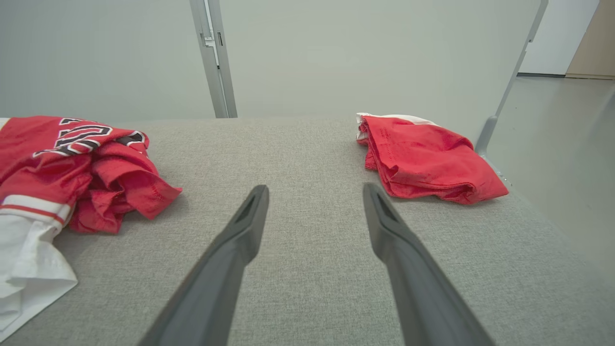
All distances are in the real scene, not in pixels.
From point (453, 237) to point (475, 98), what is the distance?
2.740 feet

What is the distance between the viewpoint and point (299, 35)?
698mm

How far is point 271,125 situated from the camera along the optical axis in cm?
45.2

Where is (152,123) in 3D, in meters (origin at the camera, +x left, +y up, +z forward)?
(0.312, 0.099, 0.471)

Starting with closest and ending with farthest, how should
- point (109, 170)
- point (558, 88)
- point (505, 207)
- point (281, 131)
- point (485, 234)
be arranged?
point (109, 170) → point (485, 234) → point (505, 207) → point (281, 131) → point (558, 88)

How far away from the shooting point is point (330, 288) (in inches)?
7.71

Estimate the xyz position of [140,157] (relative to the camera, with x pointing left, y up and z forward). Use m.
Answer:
(0.164, 0.014, 0.230)

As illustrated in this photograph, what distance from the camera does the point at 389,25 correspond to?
27.37 inches

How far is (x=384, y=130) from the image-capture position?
12.13 inches

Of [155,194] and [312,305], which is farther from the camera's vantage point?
[155,194]

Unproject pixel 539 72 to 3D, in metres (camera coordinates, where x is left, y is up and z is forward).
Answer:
(-2.881, 1.236, 2.758)

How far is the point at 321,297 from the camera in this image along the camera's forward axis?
0.190 m

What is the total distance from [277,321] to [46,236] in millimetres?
204

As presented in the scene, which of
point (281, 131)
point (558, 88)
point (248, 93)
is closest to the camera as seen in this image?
point (281, 131)

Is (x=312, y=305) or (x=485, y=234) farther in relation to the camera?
(x=485, y=234)

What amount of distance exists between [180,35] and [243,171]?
23.84 inches

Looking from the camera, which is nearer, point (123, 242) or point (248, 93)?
point (123, 242)

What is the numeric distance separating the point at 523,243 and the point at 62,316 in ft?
1.386

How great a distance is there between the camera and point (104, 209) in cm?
21.0

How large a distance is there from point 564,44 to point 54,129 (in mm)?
4338

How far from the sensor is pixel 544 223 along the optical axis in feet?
0.864

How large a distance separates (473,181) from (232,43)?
71.6 centimetres

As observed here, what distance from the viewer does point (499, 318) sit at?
0.180 metres
